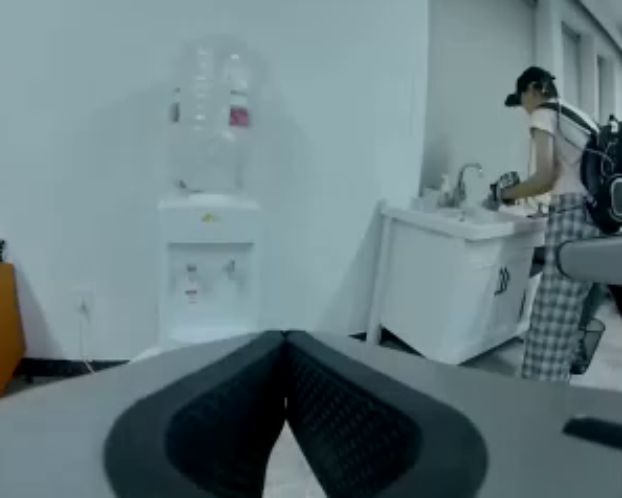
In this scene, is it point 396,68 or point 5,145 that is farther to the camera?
point 396,68

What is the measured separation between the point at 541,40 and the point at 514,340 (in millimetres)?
2547

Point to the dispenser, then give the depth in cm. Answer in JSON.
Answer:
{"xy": [210, 252], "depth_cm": 87.4}

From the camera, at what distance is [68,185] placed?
939 mm

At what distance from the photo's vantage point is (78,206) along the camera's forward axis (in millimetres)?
979

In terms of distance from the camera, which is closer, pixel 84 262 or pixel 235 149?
pixel 235 149

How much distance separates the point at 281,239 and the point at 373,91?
824mm

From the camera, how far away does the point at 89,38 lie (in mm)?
806

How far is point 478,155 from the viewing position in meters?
1.971

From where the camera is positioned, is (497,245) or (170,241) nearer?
(170,241)

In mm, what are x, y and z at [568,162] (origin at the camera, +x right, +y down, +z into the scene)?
(1098, -312, 1119)

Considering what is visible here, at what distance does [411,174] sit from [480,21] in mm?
1374

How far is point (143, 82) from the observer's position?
944mm

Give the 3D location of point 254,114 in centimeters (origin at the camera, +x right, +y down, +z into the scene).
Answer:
(-17.1, -40.8, 88.7)

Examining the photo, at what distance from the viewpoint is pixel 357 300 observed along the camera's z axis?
1669mm

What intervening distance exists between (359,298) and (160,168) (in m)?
1.147

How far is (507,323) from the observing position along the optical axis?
5.150ft

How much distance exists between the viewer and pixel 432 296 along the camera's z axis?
4.499 feet
